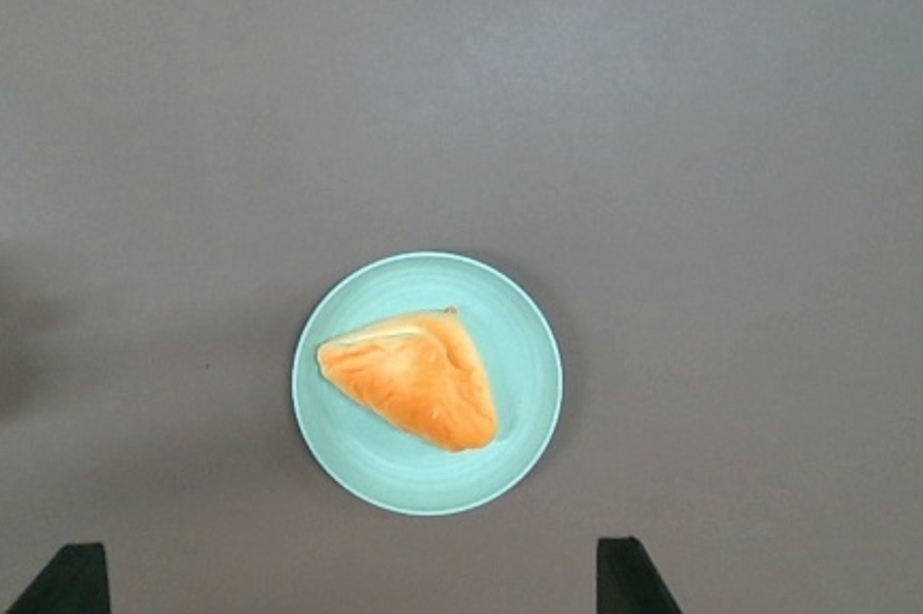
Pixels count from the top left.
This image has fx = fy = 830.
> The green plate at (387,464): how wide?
Around 0.199 metres, I'd say.
